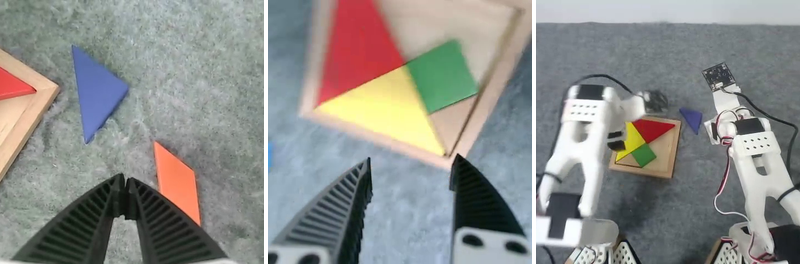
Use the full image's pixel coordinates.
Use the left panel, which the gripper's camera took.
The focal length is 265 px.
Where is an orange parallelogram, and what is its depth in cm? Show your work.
Pixel: (177, 183)
Opposite edges: (158, 186), (196, 181)
Apparent span = √((196 − 158)² + (186 − 181)²) = 38 px
Actual span ≈ 2.6 cm
Depth = focal length × actual span / apparent span = 265 × 2.6 / 38 = 18.1 cm
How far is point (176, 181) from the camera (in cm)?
18.4
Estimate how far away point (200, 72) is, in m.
0.197
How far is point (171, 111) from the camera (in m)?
0.192
